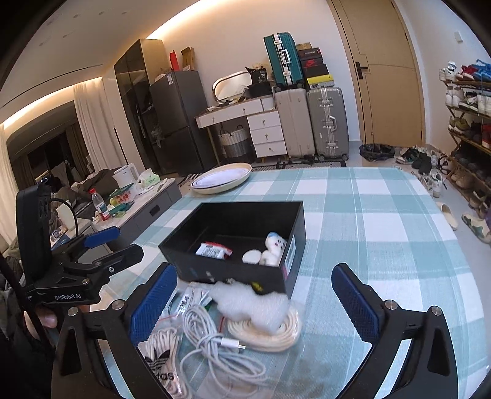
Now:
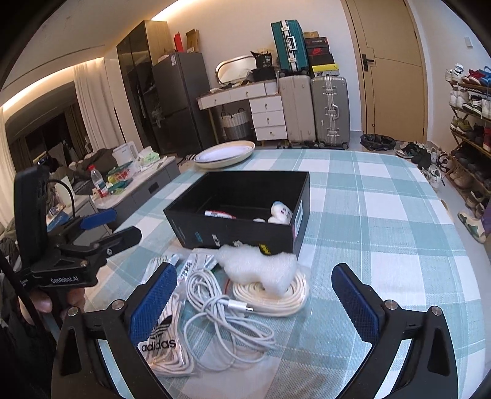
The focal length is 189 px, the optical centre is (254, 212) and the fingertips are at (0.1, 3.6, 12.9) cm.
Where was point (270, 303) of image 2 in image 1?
[264, 339]
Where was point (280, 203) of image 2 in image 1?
[274, 234]
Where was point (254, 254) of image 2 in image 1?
[247, 292]
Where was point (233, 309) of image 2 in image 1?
[226, 346]
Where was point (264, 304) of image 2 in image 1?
[258, 340]
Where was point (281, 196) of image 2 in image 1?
[276, 226]
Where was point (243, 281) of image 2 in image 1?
[236, 319]
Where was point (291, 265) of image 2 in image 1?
[282, 305]
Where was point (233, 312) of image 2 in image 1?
[228, 348]
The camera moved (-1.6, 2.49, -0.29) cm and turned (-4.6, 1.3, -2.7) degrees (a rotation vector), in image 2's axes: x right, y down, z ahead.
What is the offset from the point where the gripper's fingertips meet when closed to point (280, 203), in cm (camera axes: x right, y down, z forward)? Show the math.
In image 1: (274, 234)
Lens distortion: small
Without the rotation = (274, 234) rotated by (4.6, -1.3, 2.7) degrees = (269, 220)
Disparity in y = 220 − 203 = 17 px
Pixels from centre = 220 − 212 = 8 px
Depth = (focal length × move down − pixels from centre × move ahead) / disparity = (189 × 2.49 − 8 × (-0.29)) / 17 = (470.61 − (-2.32)) / 17 = 472.93 / 17 = 27.8 cm
Right of the camera = (x − centre x) × depth / focal length = (280 − 254) × 27.8 / 189 = 3.8 cm
Down from the camera = (y − centre y) × depth / focal length = (203 − 212) × 27.8 / 189 = -1.3 cm
Offset = (right, down, depth) − fingertips = (3.8, -1.3, 27.8) − (0.1, 3.6, 12.9) = (3.7, -4.9, 14.9) cm
Between the fingers? no
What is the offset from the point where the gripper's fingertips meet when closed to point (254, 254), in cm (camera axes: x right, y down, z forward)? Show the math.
In image 1: (247, 292)
Lens distortion: too large to triangulate
Estimated depth ≈ 19.0 cm
Right of the camera = (x − centre x) × depth / focal length = (254 − 254) × 19.0 / 189 = 0.0 cm
Down from the camera = (y − centre y) × depth / focal length = (254 − 212) × 19.0 / 189 = 4.2 cm
Offset = (right, down, depth) − fingertips = (0.0, 4.2, 19.0) − (0.1, 3.6, 12.9) = (-0.1, 0.6, 6.1) cm
Between the fingers? no
